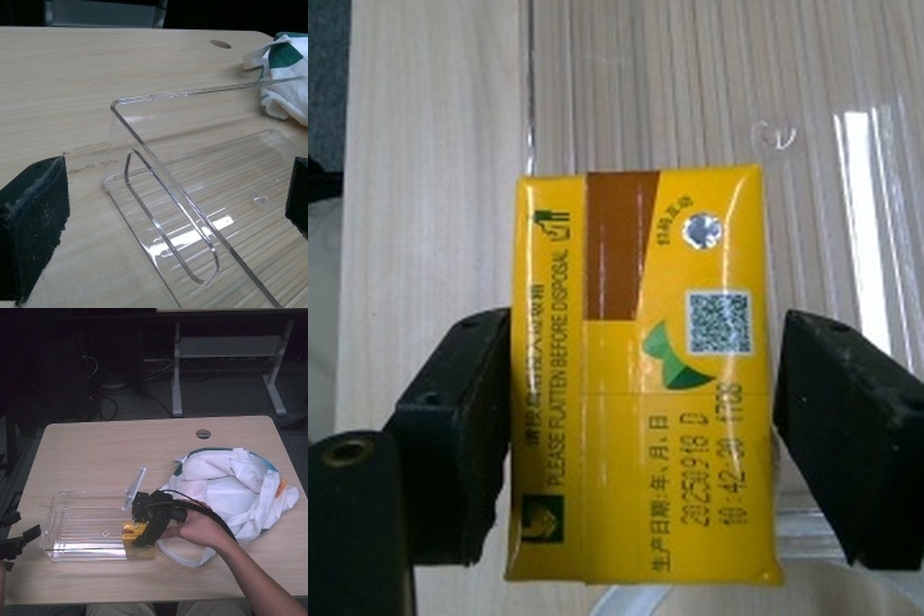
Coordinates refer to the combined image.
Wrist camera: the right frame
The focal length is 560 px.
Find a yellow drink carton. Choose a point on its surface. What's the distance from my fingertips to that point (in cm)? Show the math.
Where the fingertips would meet: pixel (636, 340), depth ≈ 11.2 cm
Yellow drink carton: pixel (640, 373), depth ≈ 8.3 cm
Forward = object depth − fingertip depth = 8.3 − 11.2 = -2.9 cm
Right of the fingertips ≈ -0.2 cm
Down from the fingertips ≈ 0.3 cm
Total distance = √(forward² + right² + down²) = √((-2.9)² + (-0.2)² + 0.3²) = 2.9 cm
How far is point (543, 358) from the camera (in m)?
0.078
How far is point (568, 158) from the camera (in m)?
0.215
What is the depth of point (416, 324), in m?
0.206
